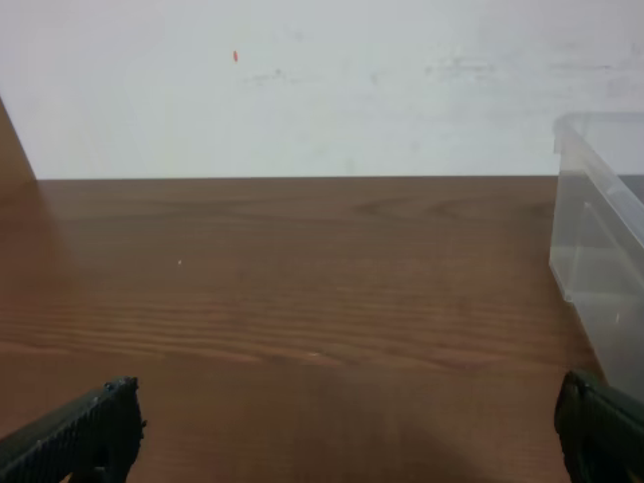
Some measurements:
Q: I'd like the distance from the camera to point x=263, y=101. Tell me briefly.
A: 22.9 in, roughly.
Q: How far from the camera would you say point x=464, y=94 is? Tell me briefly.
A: Maybe 21.5 in.
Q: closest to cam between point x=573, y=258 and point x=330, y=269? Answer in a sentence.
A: Point x=573, y=258 is closest.
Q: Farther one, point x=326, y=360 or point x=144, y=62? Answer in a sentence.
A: Point x=144, y=62 is the more distant one.
